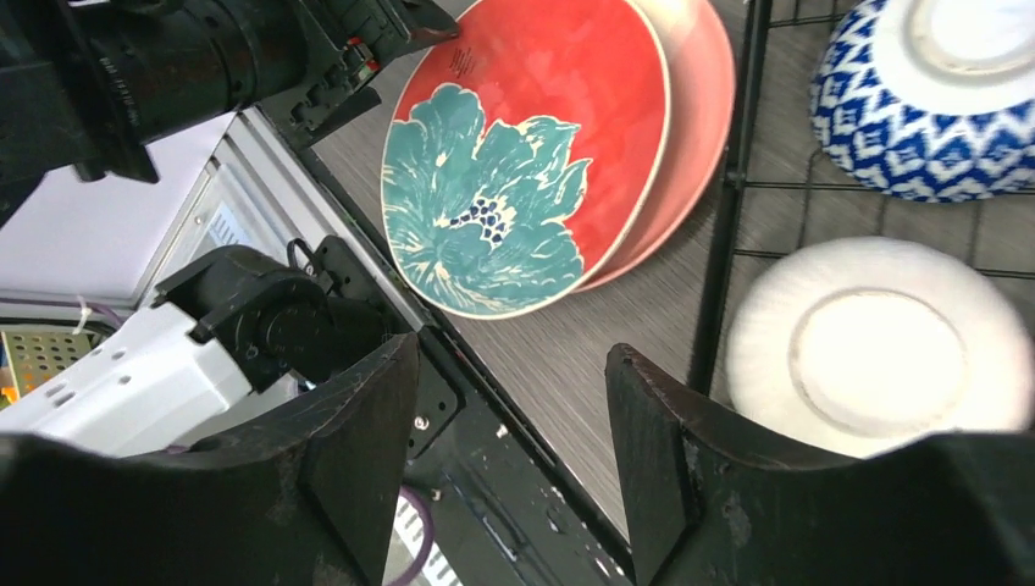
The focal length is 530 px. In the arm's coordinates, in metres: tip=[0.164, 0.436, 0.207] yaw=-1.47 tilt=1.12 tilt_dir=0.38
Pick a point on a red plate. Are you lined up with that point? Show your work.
Red plate: at (525, 159)
Going straight down, the gripper lands at: (677, 369)
Error right in the picture ≈ -0.076 m
Error up in the picture ≈ 0.129 m
Picture right, in the arm's axes = (cos(yaw), sin(yaw)) = (cos(-1.47), sin(-1.47)) = (0.101, -0.995)
Picture up, in the arm's axes = (-sin(yaw), cos(yaw)) = (0.995, 0.101)
Move = error right * picture right + error up * picture up = -0.076 * (0.101, -0.995) + 0.129 * (0.995, 0.101) = (0.121, 0.089) m
Target = tip + move = (0.164, 0.436) + (0.121, 0.089) = (0.285, 0.525) m
Distance to move = sqrt(0.121^2 + 0.089^2) = 0.150 m
Lined up (within 0.02 m)? 0.150 >= 0.02, so no
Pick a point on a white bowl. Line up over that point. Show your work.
White bowl: at (879, 348)
Going straight down, the gripper lands at: (677, 369)
Error right in the picture ≈ 0.096 m
Error up in the picture ≈ 0.004 m
Picture right, in the arm's axes = (cos(yaw), sin(yaw)) = (cos(-1.47), sin(-1.47)) = (0.101, -0.995)
Picture up, in the arm's axes = (-sin(yaw), cos(yaw)) = (0.995, 0.101)
Move = error right * picture right + error up * picture up = 0.096 * (0.101, -0.995) + 0.004 * (0.995, 0.101) = (0.014, -0.095) m
Target = tip + move = (0.164, 0.436) + (0.014, -0.095) = (0.178, 0.341) m
Distance to move = sqrt(0.014^2 + (-0.095)^2) = 0.096 m
Lined up to begin with (within 0.02 m)? 0.096 >= 0.02, so no
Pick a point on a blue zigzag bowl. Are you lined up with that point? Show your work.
Blue zigzag bowl: at (940, 98)
Going straight down, the gripper lands at: (677, 369)
Error right in the picture ≈ 0.126 m
Error up in the picture ≈ 0.104 m
Picture right, in the arm's axes = (cos(yaw), sin(yaw)) = (cos(-1.47), sin(-1.47)) = (0.101, -0.995)
Picture up, in the arm's axes = (-sin(yaw), cos(yaw)) = (0.995, 0.101)
Move = error right * picture right + error up * picture up = 0.126 * (0.101, -0.995) + 0.104 * (0.995, 0.101) = (0.116, -0.115) m
Target = tip + move = (0.164, 0.436) + (0.116, -0.115) = (0.280, 0.321) m
Distance to move = sqrt(0.116^2 + (-0.115)^2) = 0.163 m
Lined up (within 0.02 m)? 0.163 >= 0.02, so no
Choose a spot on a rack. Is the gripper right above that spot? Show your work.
Rack: at (740, 183)
Going straight down, the gripper lands at: (677, 369)
Error right in the picture ≈ 0.049 m
Error up in the picture ≈ 0.087 m
Picture right, in the arm's axes = (cos(yaw), sin(yaw)) = (cos(-1.47), sin(-1.47)) = (0.101, -0.995)
Picture up, in the arm's axes = (-sin(yaw), cos(yaw)) = (0.995, 0.101)
Move = error right * picture right + error up * picture up = 0.049 * (0.101, -0.995) + 0.087 * (0.995, 0.101) = (0.092, -0.040) m
Target = tip + move = (0.164, 0.436) + (0.092, -0.040) = (0.256, 0.396) m
Distance to move = sqrt(0.092^2 + (-0.040)^2) = 0.100 m
Lined up (within 0.02 m)? 0.100 >= 0.02, so no
